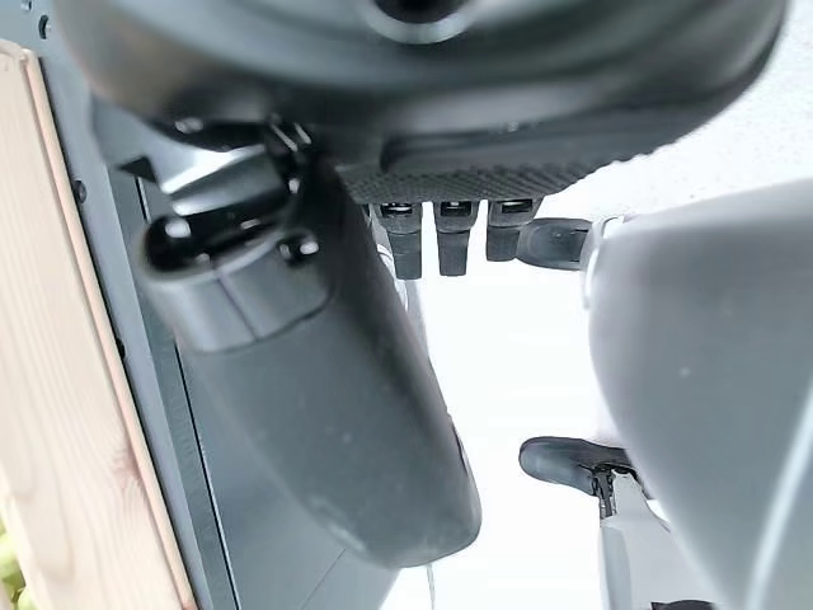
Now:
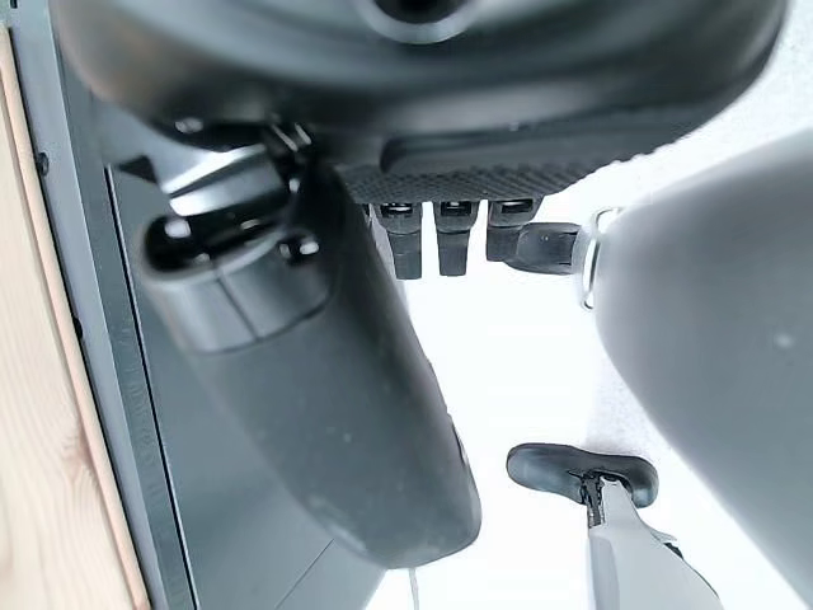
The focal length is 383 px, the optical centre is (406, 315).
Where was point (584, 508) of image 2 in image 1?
[596, 500]
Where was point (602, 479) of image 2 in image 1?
[613, 472]
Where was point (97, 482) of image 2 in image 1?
[144, 491]
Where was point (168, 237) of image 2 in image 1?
on the gripper
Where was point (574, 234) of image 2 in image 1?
[585, 231]
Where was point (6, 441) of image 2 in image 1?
[61, 459]
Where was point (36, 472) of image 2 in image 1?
[89, 485]
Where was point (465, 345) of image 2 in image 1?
[477, 342]
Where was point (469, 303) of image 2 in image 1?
[480, 301]
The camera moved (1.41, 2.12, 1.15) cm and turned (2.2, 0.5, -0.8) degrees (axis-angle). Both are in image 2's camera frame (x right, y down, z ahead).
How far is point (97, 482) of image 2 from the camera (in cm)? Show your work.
Match in image 1: (144, 491)
Lens distortion: small
Corrected for the turn = (144, 491) rotated by (-2.2, -0.5, 0.8) degrees = (132, 506)
Parallax in x = 132 - 97 = 35 px
Pixels from centre = 132 - 406 = -274 px
Depth = (focal length * move right - pixels from centre * move ahead) / parallax = (383 * 1.41 - (-274) * 1.15) / 35 = (540.03 - (-315.1)) / 35 = 855.13 / 35 = 24.4 cm
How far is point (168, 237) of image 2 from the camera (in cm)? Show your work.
Match in image 1: it moves with the camera, so can't triangulate
Estimated depth: about 5.7 cm
